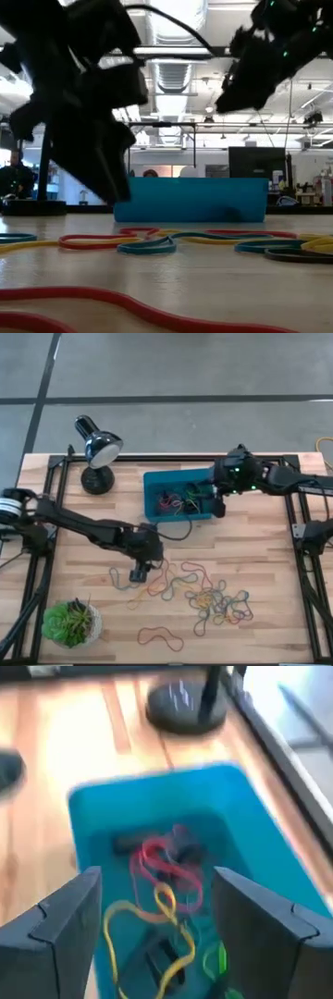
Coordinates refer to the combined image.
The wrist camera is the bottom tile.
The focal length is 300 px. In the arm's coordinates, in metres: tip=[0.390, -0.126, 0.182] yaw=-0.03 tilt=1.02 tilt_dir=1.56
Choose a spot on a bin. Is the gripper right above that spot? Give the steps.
Bin: at (260, 813)
Going straight down, the gripper lands at: (150, 985)
Gap right in the picture: about 0.110 m
Gap up in the picture: about 0.141 m
Picture right, in the arm's axes = (cos(yaw), sin(yaw)) = (cos(-0.03), sin(-0.03)) = (1.000, -0.030)
Picture up, in the arm's axes = (-sin(yaw), cos(yaw)) = (0.030, 1.000)
Move = gap right * picture right + gap up * picture up = 0.110 * (1.000, -0.030) + 0.141 * (0.030, 1.000) = (0.114, 0.138) m
Target = tip + move = (0.390, -0.126) + (0.114, 0.138) = (0.504, 0.012) m
Distance to move = sqrt(0.114^2 + 0.138^2) = 0.179 m
Lined up (within 0.02 m)? 0.179 >= 0.02, so no
